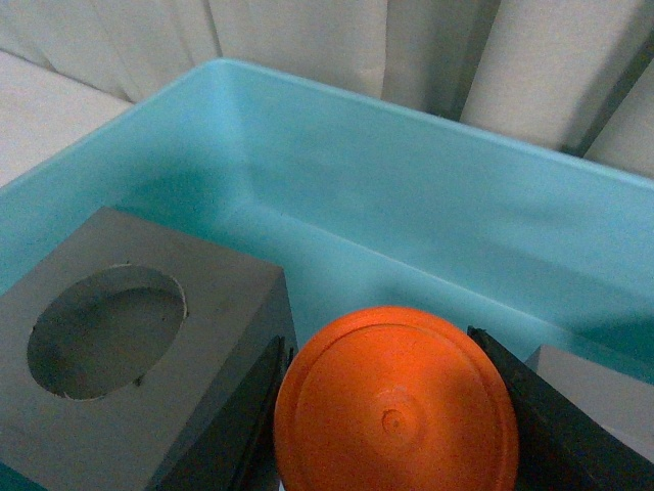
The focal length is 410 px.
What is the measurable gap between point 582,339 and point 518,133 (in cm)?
12.2

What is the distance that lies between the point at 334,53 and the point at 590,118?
0.443 feet

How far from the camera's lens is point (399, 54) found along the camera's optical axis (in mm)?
228

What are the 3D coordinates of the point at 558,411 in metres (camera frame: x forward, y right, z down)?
(0.070, 0.040, 0.028)

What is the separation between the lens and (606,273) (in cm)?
19.7

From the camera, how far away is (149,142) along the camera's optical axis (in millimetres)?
211

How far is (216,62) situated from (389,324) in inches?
8.13

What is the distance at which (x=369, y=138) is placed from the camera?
0.218m

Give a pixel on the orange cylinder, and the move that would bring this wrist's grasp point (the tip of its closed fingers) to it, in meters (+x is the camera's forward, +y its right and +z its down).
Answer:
(398, 406), offset (-0.022, 0.006, 0.008)

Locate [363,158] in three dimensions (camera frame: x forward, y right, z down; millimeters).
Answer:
(228, 20, -52)

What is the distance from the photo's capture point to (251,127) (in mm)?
257

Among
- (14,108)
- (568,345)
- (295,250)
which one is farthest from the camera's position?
(14,108)

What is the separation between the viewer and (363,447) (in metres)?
0.075

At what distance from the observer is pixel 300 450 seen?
0.074 metres

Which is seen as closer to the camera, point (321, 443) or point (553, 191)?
point (321, 443)

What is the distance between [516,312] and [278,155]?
0.175m

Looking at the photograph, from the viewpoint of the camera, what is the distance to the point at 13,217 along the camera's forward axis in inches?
6.51

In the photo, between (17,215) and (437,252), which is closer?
(17,215)
